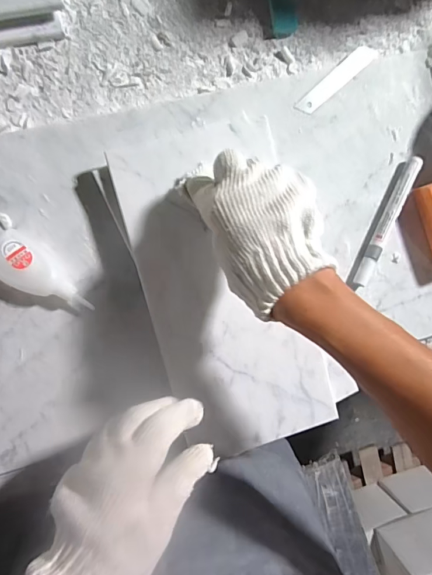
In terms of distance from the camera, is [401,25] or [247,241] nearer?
[247,241]

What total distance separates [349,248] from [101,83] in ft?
0.980

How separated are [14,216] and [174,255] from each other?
153 millimetres

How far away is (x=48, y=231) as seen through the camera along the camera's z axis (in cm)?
37.1

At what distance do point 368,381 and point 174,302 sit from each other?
179 millimetres

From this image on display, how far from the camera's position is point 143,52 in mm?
390

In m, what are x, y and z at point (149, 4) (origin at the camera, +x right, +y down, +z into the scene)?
(-0.064, -0.273, 0.388)

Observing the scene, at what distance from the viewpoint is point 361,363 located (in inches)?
10.30

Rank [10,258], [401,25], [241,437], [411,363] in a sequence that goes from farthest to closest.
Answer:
[401,25]
[241,437]
[10,258]
[411,363]

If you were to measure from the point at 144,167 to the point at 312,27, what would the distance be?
0.238m

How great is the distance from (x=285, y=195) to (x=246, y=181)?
30mm

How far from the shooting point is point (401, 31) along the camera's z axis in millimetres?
434

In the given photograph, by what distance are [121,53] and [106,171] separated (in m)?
0.125

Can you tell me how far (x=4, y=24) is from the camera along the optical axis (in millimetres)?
361

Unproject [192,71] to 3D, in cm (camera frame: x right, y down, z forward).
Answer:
(-2.3, -21.5, 39.8)

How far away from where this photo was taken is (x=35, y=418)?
15.18 inches

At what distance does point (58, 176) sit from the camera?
0.372 metres

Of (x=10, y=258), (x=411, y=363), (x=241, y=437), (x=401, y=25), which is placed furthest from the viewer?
(x=401, y=25)

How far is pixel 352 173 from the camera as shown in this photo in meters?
0.423

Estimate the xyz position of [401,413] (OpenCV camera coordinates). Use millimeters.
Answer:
(120, 82, 260)

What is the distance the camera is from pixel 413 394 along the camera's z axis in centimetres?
25.1

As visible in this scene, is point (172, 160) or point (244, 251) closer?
point (244, 251)

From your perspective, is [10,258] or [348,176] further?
[348,176]
